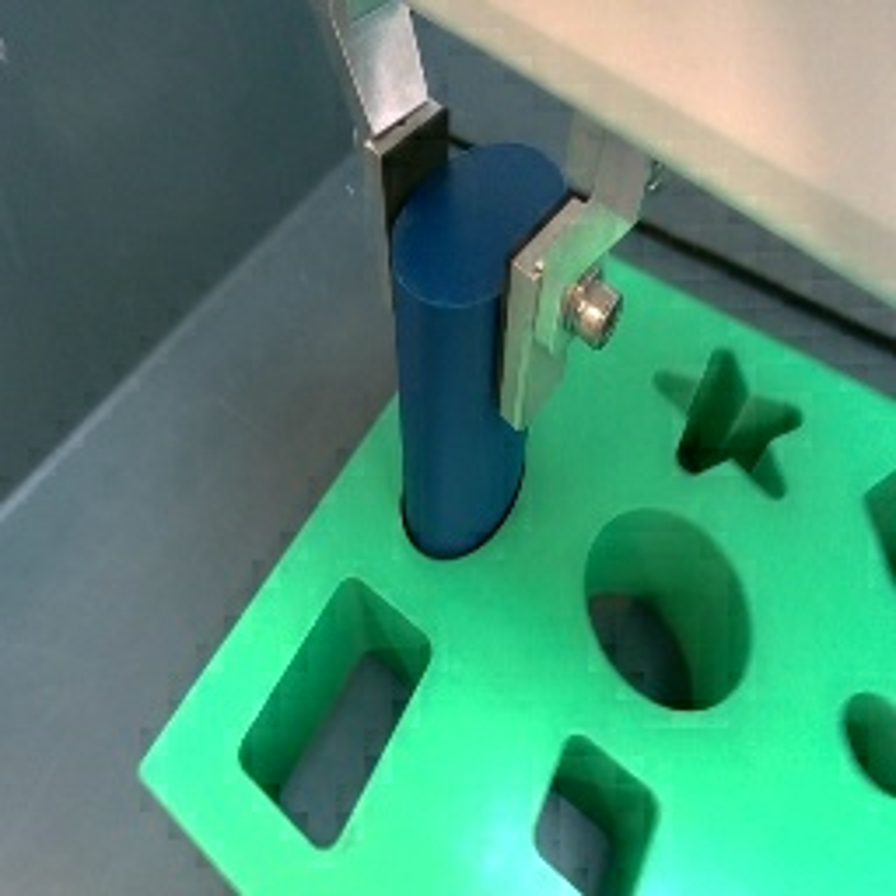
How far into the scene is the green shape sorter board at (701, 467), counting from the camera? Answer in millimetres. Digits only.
243
